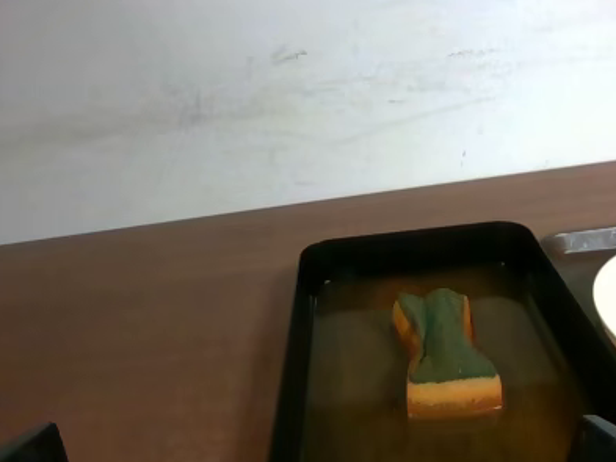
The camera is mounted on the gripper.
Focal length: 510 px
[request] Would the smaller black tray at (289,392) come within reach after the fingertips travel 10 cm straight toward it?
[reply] No.
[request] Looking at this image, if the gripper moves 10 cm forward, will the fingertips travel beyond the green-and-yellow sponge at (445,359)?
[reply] No.
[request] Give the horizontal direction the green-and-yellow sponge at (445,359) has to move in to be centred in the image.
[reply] Left.
